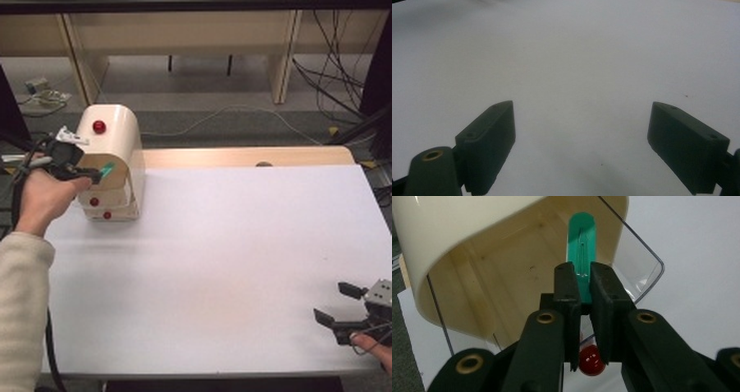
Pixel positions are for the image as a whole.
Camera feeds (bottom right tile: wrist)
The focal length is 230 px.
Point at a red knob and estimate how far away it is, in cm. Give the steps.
Pixel: (590, 360)
Endpoints: (583, 348), (595, 375)
Size in the image = √((595 − 583)² + (375 − 348)²) = 30 px
Actual size ≈ 1.3 cm
Distance = focal length × actual size / size in the image = 230 × 1.3 / 30 = 10.0 cm
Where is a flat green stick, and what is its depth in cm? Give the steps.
Pixel: (582, 247)
Endpoints: (567, 258), (596, 258)
Size in the image = 596 − 567 = 29 px
Actual size ≈ 1.6 cm
Distance = focal length × actual size / size in the image = 230 × 1.6 / 29 = 12.7 cm
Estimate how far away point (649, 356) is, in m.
0.055
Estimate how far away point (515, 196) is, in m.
0.097
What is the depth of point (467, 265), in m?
0.215
